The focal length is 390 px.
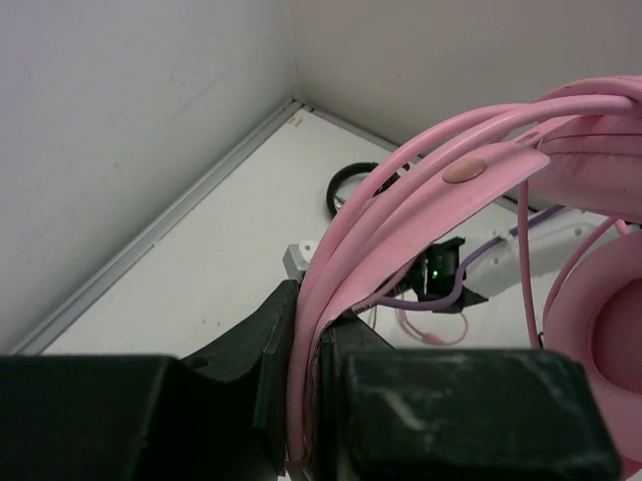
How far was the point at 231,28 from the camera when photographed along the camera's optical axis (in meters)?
0.751

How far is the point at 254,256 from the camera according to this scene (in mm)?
748

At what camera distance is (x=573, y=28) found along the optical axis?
1.942 feet

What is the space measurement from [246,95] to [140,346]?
57.2 cm

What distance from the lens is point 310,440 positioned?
102 mm

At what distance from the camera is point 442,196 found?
0.107 m

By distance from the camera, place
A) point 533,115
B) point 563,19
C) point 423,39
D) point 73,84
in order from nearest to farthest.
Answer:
point 533,115
point 73,84
point 563,19
point 423,39

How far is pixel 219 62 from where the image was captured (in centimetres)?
76.7

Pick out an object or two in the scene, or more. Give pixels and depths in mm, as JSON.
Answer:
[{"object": "pink over-ear headphones", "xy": [441, 190], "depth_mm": 108}]

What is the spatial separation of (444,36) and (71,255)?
30.71 inches

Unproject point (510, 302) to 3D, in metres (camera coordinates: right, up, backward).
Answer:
(0.338, -0.102, -0.707)

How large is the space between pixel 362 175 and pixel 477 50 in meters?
0.319

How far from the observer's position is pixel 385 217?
0.105m

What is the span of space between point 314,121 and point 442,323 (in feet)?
1.829

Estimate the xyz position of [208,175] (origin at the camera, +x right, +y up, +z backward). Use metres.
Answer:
(-0.253, 0.153, -0.857)

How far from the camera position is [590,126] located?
12.0 cm

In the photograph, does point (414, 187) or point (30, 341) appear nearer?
point (414, 187)

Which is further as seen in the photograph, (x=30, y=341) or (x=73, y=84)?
(x=30, y=341)
